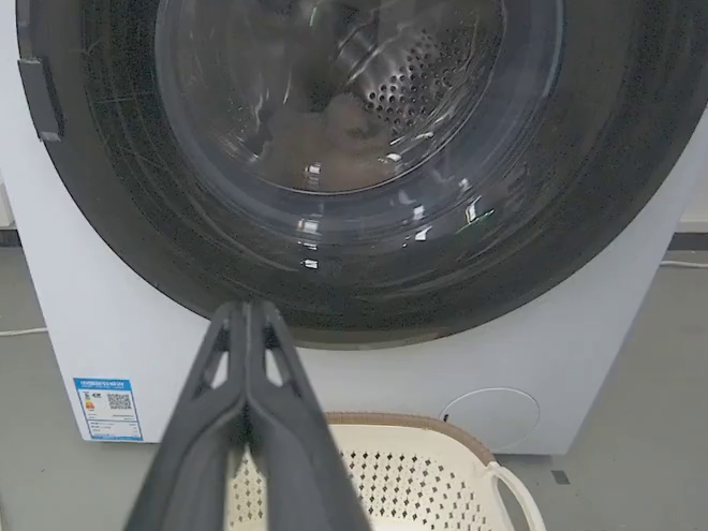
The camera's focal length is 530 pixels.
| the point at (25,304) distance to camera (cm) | 90 |
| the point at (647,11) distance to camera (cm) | 38 |
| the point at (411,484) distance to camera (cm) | 59 |
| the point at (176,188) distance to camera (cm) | 44 |
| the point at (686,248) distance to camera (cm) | 121 |
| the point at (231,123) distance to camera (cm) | 46 |
